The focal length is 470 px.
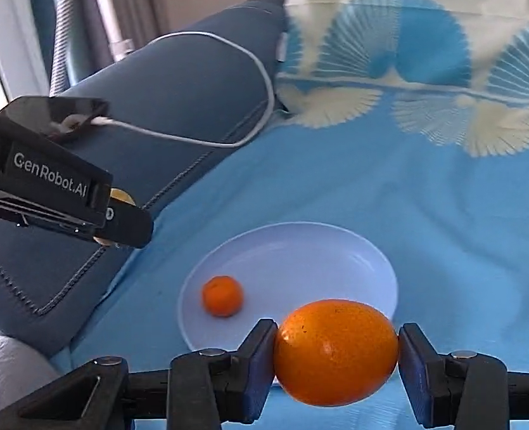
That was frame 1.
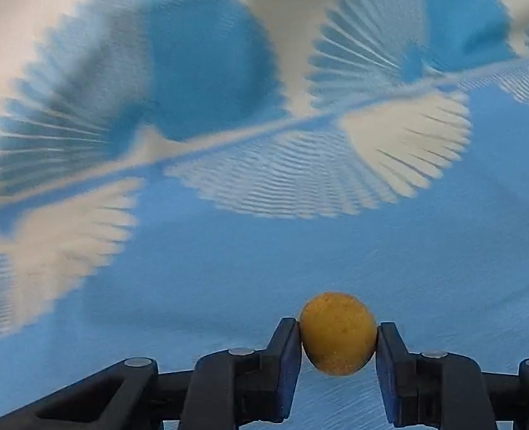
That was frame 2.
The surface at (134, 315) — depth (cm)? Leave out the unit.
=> 28.3
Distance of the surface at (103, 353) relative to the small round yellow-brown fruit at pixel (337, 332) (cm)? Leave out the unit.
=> 18.7
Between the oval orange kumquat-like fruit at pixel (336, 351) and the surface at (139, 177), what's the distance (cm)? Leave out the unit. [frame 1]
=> 44.6
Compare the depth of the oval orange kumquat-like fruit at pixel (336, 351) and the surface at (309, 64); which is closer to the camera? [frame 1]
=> oval orange kumquat-like fruit at pixel (336, 351)
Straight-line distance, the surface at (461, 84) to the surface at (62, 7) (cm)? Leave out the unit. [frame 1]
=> 72.8
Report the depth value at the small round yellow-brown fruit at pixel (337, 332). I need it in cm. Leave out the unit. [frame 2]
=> 12.5
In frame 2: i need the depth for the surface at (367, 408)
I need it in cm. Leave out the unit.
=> 19.8
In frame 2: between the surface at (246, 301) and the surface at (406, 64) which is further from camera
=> surface at (406, 64)
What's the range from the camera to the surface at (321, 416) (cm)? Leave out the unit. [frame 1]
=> 31.4
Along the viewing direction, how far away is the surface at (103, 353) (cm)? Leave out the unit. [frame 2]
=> 26.2
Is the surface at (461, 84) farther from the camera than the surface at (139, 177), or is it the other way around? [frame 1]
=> surface at (461, 84)
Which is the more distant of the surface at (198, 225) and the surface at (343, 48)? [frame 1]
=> surface at (343, 48)
